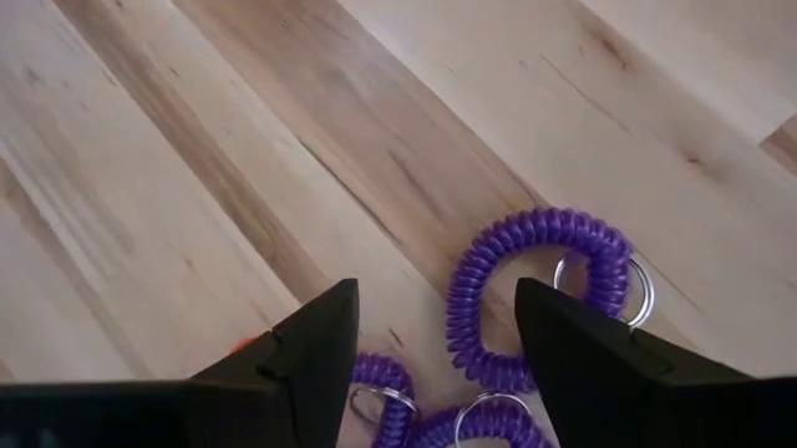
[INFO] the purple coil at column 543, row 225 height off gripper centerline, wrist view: Up 0.7 in.
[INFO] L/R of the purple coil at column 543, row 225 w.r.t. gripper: Right.
